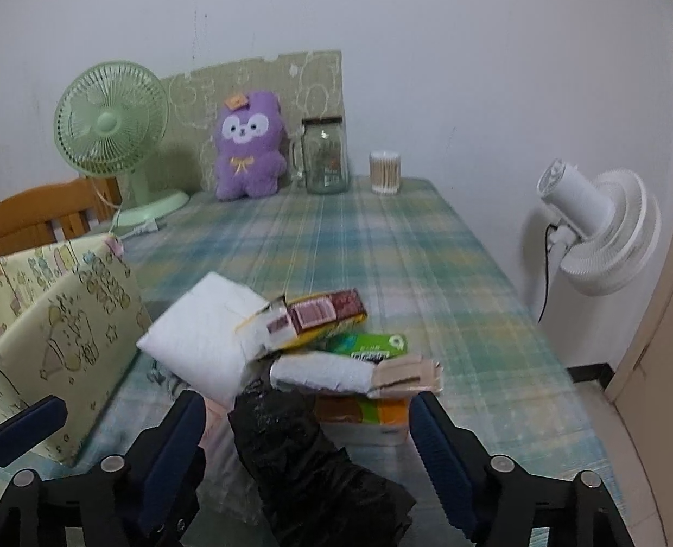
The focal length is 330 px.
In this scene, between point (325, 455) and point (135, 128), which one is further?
point (135, 128)

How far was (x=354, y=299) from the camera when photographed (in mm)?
217

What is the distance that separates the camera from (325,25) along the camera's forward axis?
0.53m

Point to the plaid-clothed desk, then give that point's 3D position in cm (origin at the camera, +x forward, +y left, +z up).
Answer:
(364, 240), at (40.8, -3.4, 4.1)

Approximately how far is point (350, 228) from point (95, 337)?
332mm

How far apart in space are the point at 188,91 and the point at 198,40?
12.0 cm

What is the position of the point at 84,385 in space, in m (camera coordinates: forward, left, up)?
(0.166, 0.166, -0.071)

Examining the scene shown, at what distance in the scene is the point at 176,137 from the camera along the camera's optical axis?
0.64 meters

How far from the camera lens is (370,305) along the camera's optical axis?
287 mm

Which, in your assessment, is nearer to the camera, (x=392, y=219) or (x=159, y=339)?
(x=159, y=339)

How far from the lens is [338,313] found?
0.644ft

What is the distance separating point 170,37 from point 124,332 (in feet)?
2.18

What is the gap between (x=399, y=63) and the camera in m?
0.57

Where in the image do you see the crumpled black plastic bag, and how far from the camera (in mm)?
[326, 484], 119 mm

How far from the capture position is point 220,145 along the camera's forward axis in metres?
0.58

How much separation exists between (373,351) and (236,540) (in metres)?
0.14

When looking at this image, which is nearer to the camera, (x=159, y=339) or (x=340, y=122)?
(x=159, y=339)

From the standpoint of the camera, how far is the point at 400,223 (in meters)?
0.45

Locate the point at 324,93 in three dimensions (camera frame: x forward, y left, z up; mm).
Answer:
(606, 17, 366)
